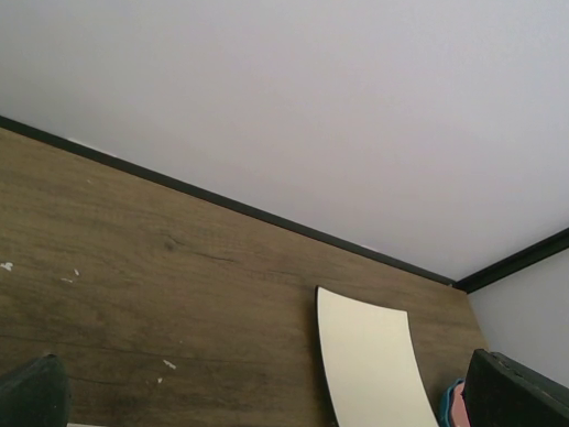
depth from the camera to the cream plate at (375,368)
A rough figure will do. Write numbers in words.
sixty-two centimetres
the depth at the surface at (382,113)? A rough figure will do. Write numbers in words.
fifty-seven centimetres
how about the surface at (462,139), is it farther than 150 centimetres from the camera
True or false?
false
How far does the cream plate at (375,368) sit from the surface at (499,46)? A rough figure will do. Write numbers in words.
forty-five centimetres
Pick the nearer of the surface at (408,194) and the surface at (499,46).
the surface at (499,46)
